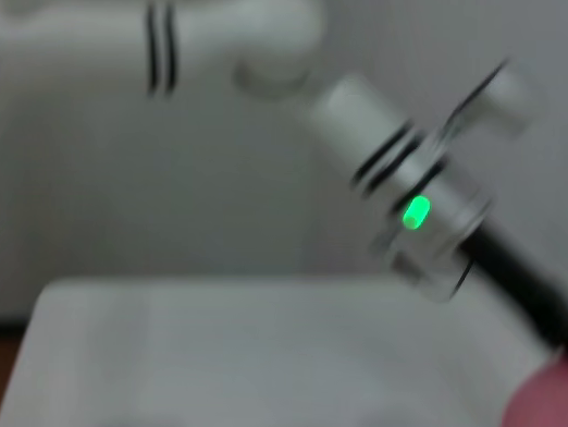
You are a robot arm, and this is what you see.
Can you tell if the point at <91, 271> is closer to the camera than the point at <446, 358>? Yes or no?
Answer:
No
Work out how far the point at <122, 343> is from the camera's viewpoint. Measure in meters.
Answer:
Around 0.712m
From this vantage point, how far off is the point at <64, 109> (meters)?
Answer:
Around 1.524m
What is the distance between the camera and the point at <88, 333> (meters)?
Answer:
Around 0.725m
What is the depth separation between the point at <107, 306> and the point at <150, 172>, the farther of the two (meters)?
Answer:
Around 0.822m
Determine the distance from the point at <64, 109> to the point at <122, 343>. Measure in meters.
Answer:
Around 0.953m
